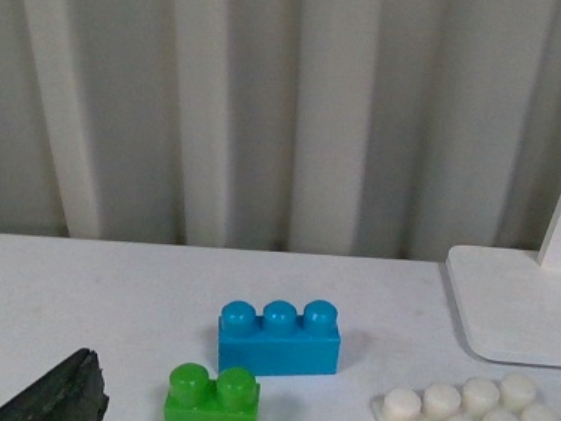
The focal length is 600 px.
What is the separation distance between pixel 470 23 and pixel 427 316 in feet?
0.93

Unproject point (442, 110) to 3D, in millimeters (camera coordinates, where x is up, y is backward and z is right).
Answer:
(103, -629, 168)

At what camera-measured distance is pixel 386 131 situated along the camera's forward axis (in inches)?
25.26

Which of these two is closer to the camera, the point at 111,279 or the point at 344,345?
the point at 344,345

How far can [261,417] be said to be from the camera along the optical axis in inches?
17.58

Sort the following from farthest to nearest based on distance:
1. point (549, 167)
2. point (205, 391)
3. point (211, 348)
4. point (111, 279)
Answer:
point (549, 167), point (111, 279), point (211, 348), point (205, 391)

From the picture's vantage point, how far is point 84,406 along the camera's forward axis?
8.8cm

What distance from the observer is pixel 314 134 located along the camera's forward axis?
62.9cm

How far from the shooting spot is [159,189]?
716 millimetres

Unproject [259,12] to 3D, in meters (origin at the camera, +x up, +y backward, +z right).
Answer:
(0.193, -0.604, -0.020)

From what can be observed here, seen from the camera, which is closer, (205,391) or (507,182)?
(205,391)

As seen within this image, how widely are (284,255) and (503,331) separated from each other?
243mm

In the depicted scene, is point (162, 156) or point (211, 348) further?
point (162, 156)

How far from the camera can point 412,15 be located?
59.3 cm

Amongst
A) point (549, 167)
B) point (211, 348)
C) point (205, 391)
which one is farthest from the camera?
point (549, 167)

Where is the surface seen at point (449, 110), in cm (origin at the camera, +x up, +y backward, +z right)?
(10.2, -62.2, 17.4)

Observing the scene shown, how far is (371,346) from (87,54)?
397 millimetres

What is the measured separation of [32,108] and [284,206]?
29.9 cm

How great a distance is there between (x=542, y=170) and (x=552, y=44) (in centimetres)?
14.0

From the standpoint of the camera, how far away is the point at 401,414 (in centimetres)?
42.5

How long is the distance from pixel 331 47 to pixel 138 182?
27.3 centimetres

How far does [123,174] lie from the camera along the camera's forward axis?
0.69 m

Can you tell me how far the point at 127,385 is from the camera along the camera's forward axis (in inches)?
18.49
